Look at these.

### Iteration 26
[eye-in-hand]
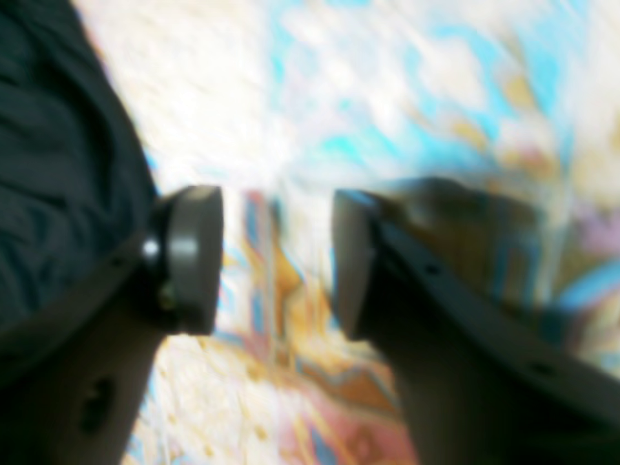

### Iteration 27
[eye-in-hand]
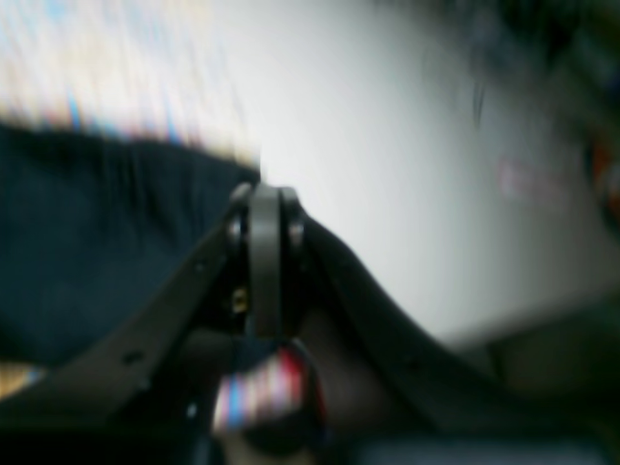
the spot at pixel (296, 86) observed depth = 16.5 in
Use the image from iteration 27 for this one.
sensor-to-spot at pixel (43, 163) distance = 9.0 in
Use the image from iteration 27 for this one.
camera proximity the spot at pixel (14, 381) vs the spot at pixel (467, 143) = the spot at pixel (14, 381)
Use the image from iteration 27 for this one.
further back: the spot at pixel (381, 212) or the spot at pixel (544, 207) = the spot at pixel (544, 207)
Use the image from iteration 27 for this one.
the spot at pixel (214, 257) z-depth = 3.2 in
